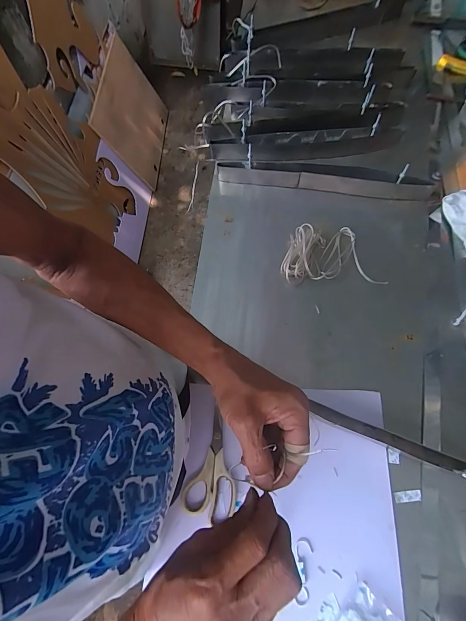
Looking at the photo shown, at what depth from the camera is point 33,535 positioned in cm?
19.3

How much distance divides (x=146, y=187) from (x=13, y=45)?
68.6cm

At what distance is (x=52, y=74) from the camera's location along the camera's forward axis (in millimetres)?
1108

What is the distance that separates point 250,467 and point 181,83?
7.678ft

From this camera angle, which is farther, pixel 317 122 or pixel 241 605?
pixel 317 122

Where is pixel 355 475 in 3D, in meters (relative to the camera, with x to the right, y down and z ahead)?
(0.179, 0.241, 0.440)

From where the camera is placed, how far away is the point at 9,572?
0.569ft

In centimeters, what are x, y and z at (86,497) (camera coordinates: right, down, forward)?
(-11.2, 14.2, 23.0)

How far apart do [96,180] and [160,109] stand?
0.820 m

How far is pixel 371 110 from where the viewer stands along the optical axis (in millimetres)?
621

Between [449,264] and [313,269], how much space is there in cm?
26.1

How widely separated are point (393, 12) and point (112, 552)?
47.05 inches

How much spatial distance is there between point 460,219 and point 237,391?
560mm

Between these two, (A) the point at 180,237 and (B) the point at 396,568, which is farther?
(A) the point at 180,237

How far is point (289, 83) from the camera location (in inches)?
27.21

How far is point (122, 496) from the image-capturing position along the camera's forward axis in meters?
0.252

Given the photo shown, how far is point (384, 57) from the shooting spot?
681mm

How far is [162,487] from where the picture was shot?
295 millimetres

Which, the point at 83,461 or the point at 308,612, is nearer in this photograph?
the point at 83,461

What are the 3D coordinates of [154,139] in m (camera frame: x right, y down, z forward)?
(-0.443, -0.971, 1.705)

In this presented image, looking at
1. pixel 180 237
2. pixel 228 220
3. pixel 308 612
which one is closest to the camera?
pixel 308 612

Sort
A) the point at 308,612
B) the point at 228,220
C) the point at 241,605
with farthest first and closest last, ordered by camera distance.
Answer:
the point at 228,220, the point at 308,612, the point at 241,605

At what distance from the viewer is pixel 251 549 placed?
21.6 cm
